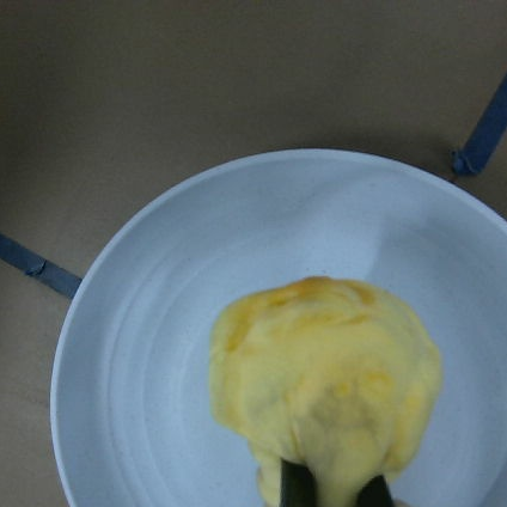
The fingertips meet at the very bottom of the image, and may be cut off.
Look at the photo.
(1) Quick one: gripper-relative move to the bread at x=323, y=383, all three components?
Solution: 0.3 cm left, 3.5 cm up, 1.4 cm back
